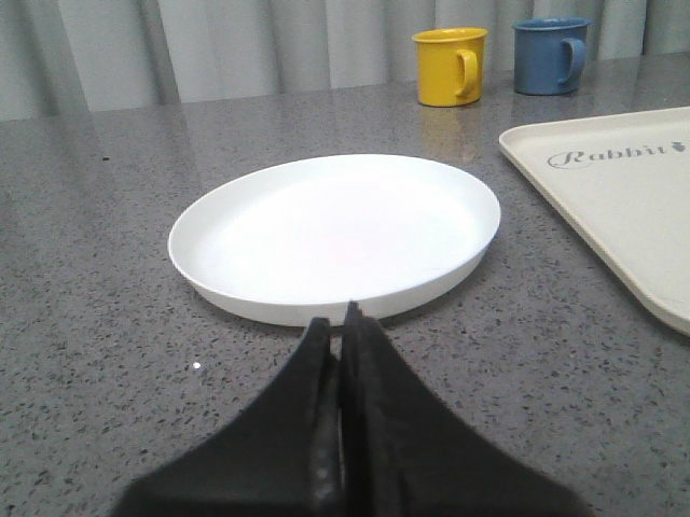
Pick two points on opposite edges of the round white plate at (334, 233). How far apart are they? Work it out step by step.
Actual size: about 16.9 cm
Edges: (172, 263), (500, 216)
Size in pixels = sqrt((500 - 172)^2 + (263 - 216)^2) = 331 px
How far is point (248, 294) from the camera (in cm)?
26.6
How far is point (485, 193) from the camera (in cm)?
30.8
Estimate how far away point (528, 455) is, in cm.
17.1
